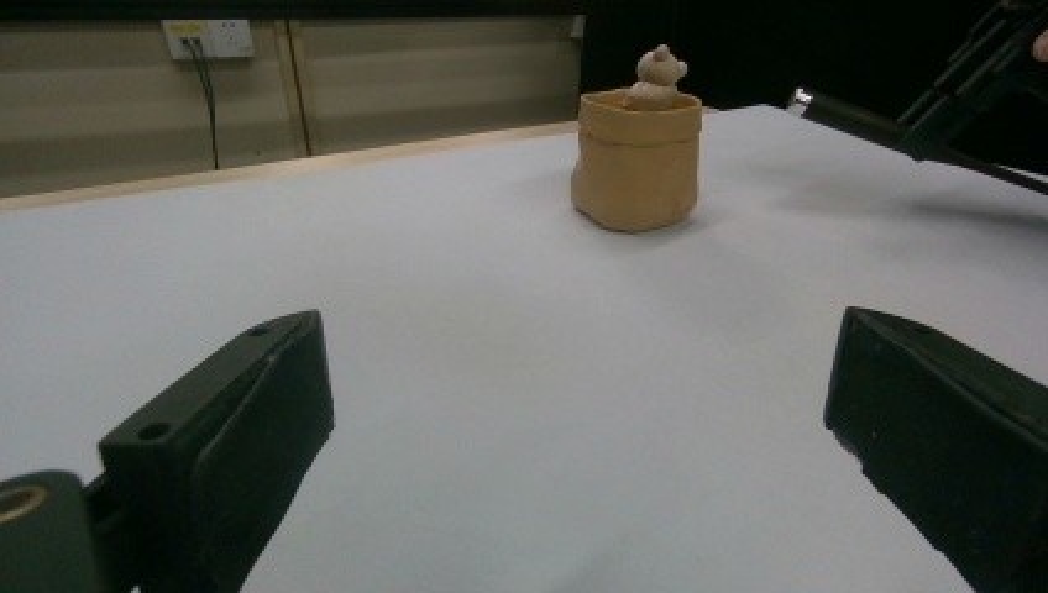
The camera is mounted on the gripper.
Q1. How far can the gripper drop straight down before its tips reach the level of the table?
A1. 0.086 metres

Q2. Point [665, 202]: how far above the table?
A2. 0.022 metres

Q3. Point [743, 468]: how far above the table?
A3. 0.000 metres

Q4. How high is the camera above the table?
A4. 0.153 metres

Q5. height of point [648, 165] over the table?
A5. 0.047 metres

